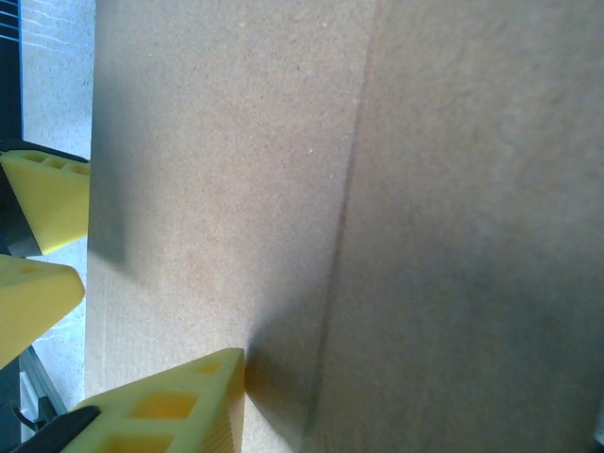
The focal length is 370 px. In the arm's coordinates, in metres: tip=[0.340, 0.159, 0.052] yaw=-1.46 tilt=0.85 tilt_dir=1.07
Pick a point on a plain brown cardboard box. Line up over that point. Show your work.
Plain brown cardboard box: pixel (346, 189)
Spot straight below the gripper: (308, 367)
Gap right in the image ~ 0.020 m
Gap up in the image ~ 0.043 m
Image right, in the arm's axes = (cos(yaw), sin(yaw)) = (cos(-1.46), sin(-1.46)) = (0.111, -0.994)
Image up, in the arm's axes = (-sin(yaw), cos(yaw)) = (0.994, 0.111)
Move = gap right * image right + gap up * image up = 0.020 * (0.111, -0.994) + 0.043 * (0.994, 0.111) = (0.045, -0.015) m
Target = tip + move = (0.340, 0.159) + (0.045, -0.015) = (0.385, 0.144) m
Length of the move = sqrt(0.045**2 + (-0.015)**2) = 0.047 m
Lined up before moving (within 0.02 m)? 0.047 >= 0.02, so no
